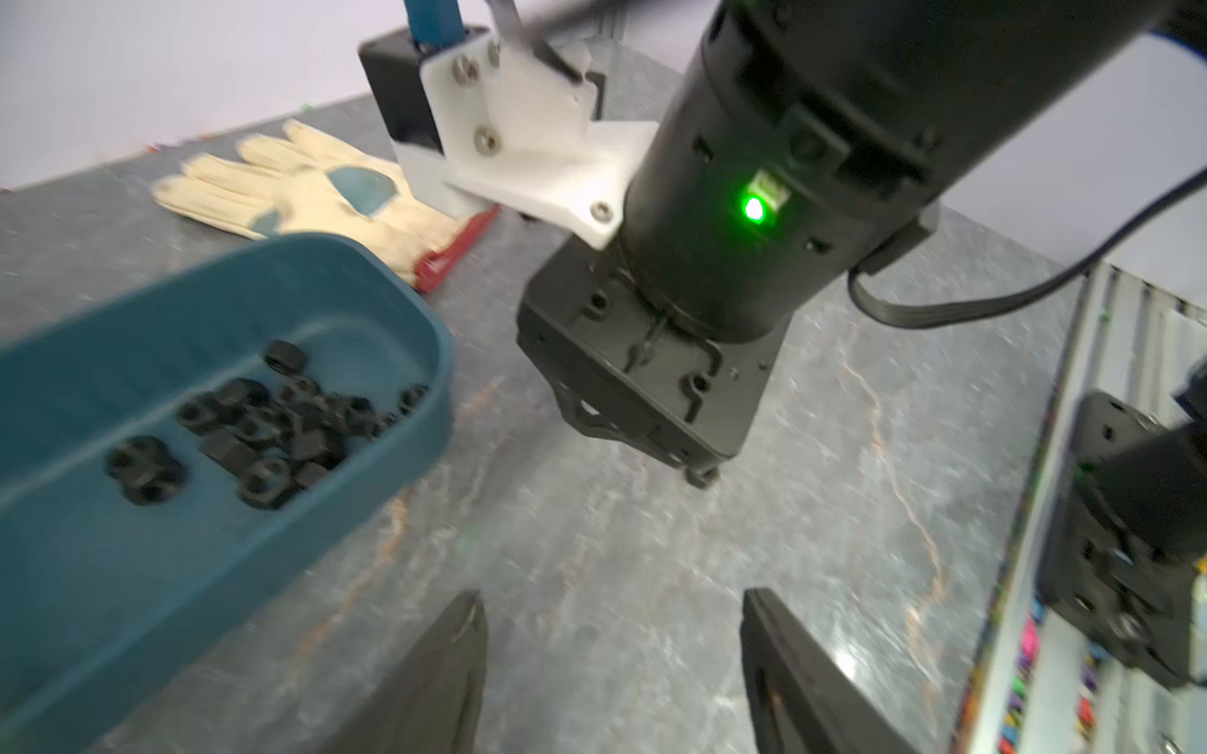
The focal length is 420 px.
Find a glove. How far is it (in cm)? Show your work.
Pixel: (307, 181)
Edges: (197, 156), (458, 234)
Size in pixels = √((458 − 197)² + (234 − 156)²) = 272 px
Actual size ≈ 24.5 cm
Distance = focal length × actual size ÷ size in pixels = 420 × 24.5 ÷ 272 = 37.8 cm
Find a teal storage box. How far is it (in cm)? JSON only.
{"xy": [127, 585], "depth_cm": 20.2}
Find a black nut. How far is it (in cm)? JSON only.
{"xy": [224, 448], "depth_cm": 22.2}
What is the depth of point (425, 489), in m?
0.244
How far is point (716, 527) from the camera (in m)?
0.249
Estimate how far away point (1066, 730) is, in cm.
21.4
